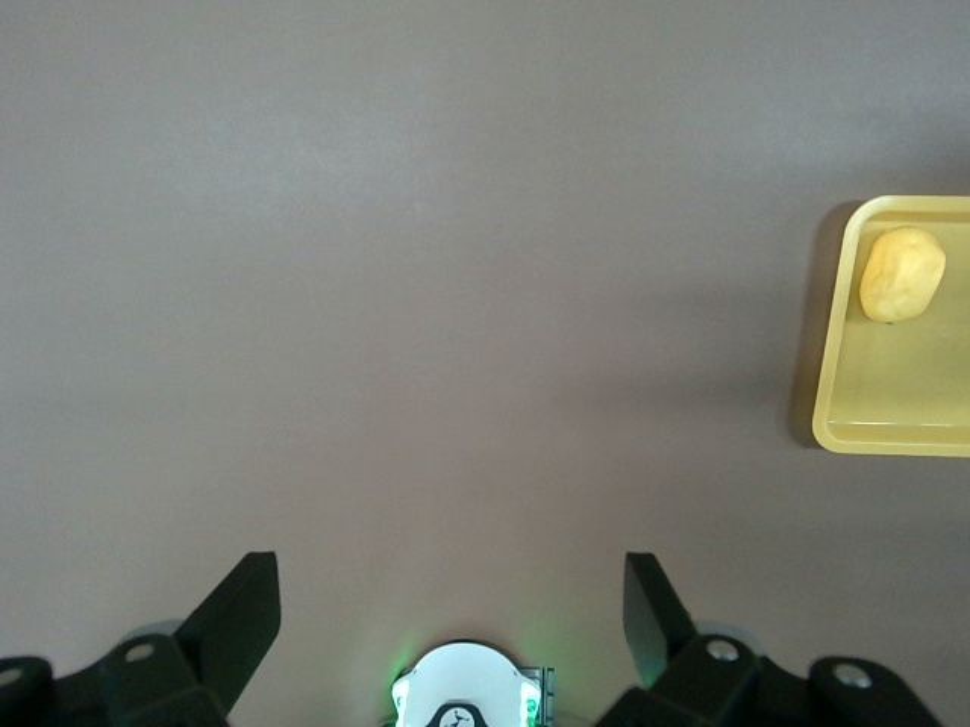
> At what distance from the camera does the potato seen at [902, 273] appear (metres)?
Looks like 0.545 metres.
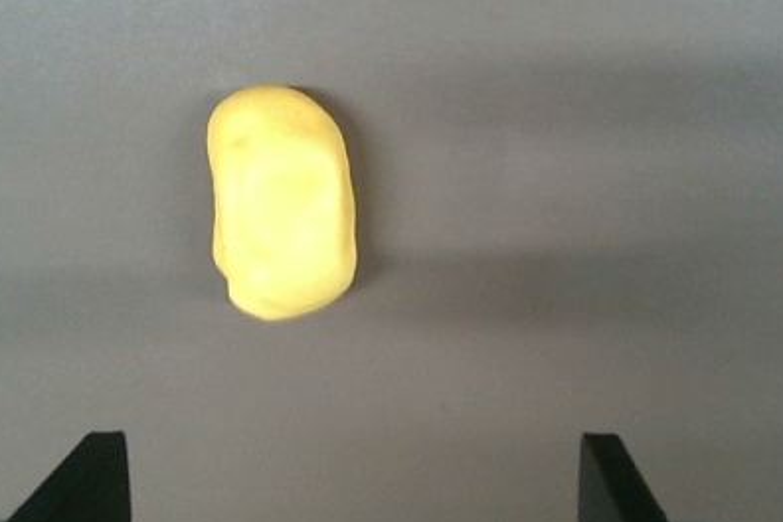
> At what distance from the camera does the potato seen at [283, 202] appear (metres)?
Looks like 0.270 metres.
